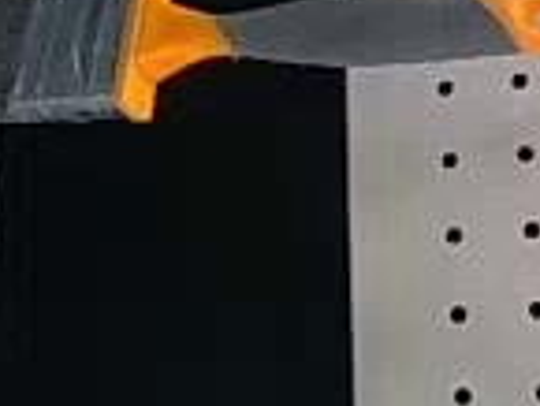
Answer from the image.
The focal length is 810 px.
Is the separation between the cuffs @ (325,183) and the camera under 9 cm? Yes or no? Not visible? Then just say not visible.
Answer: not visible
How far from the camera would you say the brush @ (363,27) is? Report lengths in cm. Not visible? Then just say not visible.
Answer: About 22.6 cm.
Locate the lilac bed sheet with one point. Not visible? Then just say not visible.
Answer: not visible
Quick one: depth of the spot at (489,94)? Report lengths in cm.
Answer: That's 32.4 cm.
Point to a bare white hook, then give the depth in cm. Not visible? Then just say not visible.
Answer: not visible
